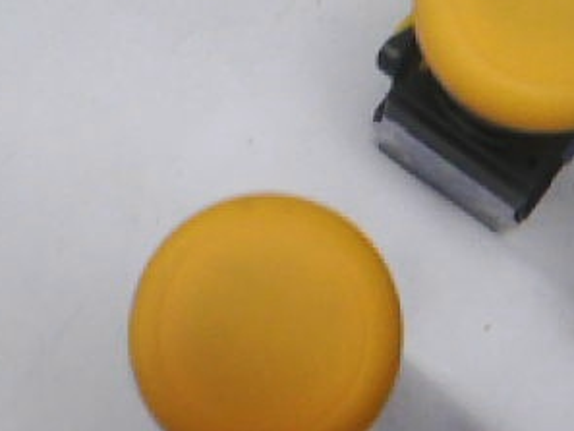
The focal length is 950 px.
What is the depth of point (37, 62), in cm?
21.3
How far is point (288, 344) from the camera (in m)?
0.128
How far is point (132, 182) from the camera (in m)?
0.209
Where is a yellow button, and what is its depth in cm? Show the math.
Pixel: (267, 325)
Edge pixels: (130, 334), (401, 334)
Span in the image = 401 - 130 = 271 px
Physical span ~ 3.7 cm
Distance = focal length * physical span / span in the image = 950 * 3.7 / 271 = 13.0 cm
